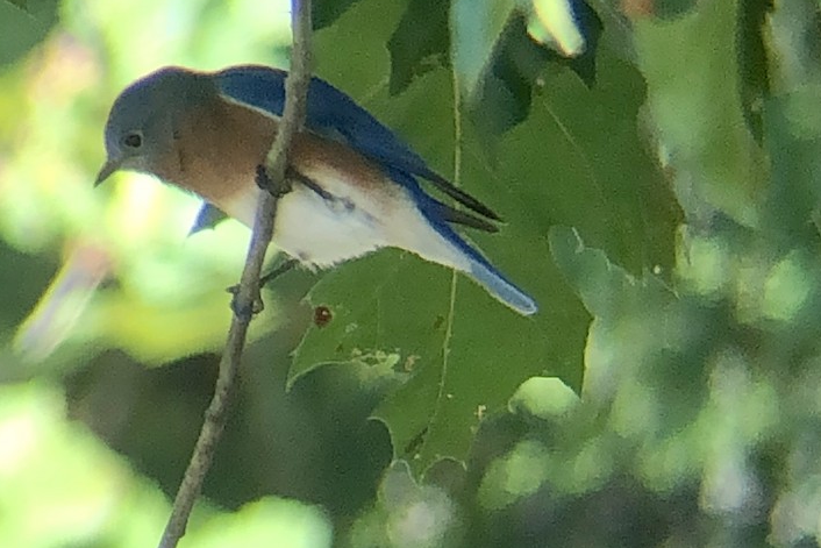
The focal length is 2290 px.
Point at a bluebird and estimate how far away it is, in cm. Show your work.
Location: (321, 169)
Endpoints: (115, 102), (534, 303)
Size in the image = sqrt((534 - 115)^2 + (303 - 102)^2) = 465 px
True size ≈ 17.2 cm
Distance = focal length * true size / size in the image = 2290 * 17.2 / 465 = 84.7 cm
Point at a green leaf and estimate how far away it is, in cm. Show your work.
Location: (447, 308)
Endpoints: (397, 452), (559, 70)
Size in the image = sqrt((559 - 397)^2 + (452 - 70)^2) = 415 px
True size ≈ 14.3 cm
Distance = focal length * true size / size in the image = 2290 * 14.3 / 415 = 78.9 cm
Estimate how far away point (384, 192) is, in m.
0.819
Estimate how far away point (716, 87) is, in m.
0.569
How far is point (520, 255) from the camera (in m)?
0.793
